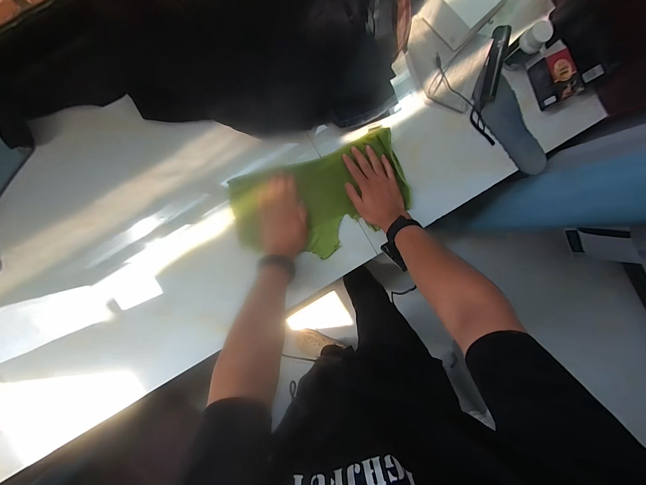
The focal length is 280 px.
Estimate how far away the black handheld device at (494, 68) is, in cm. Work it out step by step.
Edges: (503, 25), (480, 112)
Actual size ≈ 18.5 cm
Size in the image = sqrt((503 - 480)^2 + (112 - 25)^2) = 90 px
Depth = focal length * actual size / size in the image = 280 * 18.5 / 90 = 57.6 cm
